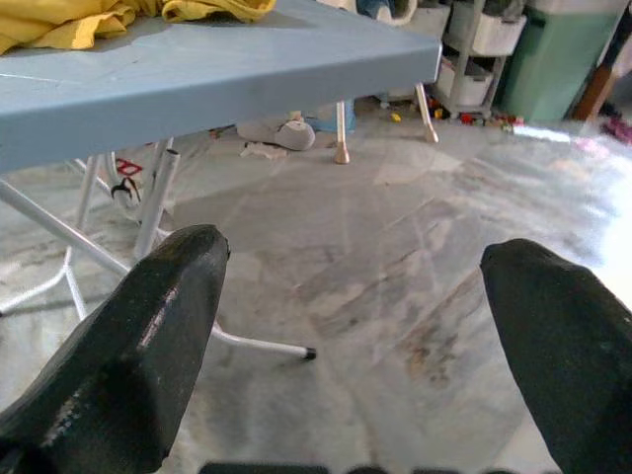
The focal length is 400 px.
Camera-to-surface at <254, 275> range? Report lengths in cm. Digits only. 119.6
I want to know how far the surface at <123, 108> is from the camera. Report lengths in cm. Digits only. 31.1
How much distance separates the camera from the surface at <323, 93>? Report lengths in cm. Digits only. 40.1
